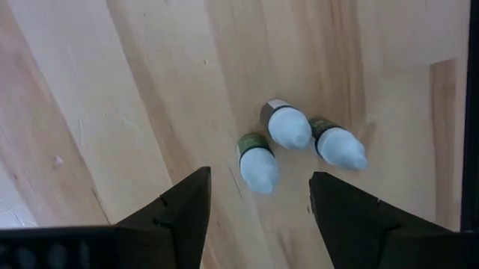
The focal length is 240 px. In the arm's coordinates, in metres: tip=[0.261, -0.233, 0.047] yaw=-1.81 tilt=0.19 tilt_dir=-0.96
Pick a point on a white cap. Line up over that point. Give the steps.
White cap: pixel (258, 164)
Going straight down, the gripper lands at: (264, 178)
Gap right in the picture ~ -0.003 m
Gap up in the picture ~ 0.009 m
Picture right, in the arm's axes = (cos(yaw), sin(yaw)) = (cos(-1.81), sin(-1.81)) = (-0.237, -0.972)
Picture up, in the arm's axes = (-sin(yaw), cos(yaw)) = (0.972, -0.237)
Move = gap right * picture right + gap up * picture up = -0.003 * (-0.237, -0.972) + 0.009 * (0.972, -0.237) = (0.009, 0.001) m
New position = tip + move = (0.261, -0.233) + (0.009, 0.001) = (0.270, -0.232) m
Length of the move = sqrt(0.009**2 + 0.001**2) = 0.009 m
Already lined up (within 0.02 m)? 0.009 < 0.02, so yes
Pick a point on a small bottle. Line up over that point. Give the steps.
Small bottle: pixel (338, 148)
Going straight down, the gripper lands at: (264, 178)
Gap right in the picture ~ 0.033 m
Gap up in the picture ~ 0.014 m
Picture right, in the arm's axes = (cos(yaw), sin(yaw)) = (cos(-1.81), sin(-1.81)) = (-0.237, -0.972)
Picture up, in the arm's axes = (-sin(yaw), cos(yaw)) = (0.972, -0.237)
Move = gap right * picture right + gap up * picture up = 0.033 * (-0.237, -0.972) + 0.014 * (0.972, -0.237) = (0.006, -0.035) m
New position = tip + move = (0.261, -0.233) + (0.006, -0.035) = (0.267, -0.268) m
Length of the move = sqrt(0.006**2 + (-0.035)**2) = 0.036 m
Already lined up (within 0.02 m)? 0.036 >= 0.02, so no
